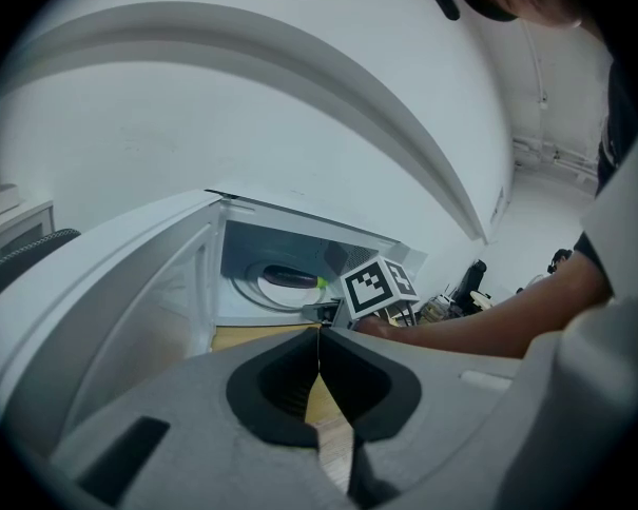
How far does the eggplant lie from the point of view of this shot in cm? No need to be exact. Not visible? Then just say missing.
around 40 cm
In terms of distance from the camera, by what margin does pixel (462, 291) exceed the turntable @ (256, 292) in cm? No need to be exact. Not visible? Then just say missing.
around 179 cm
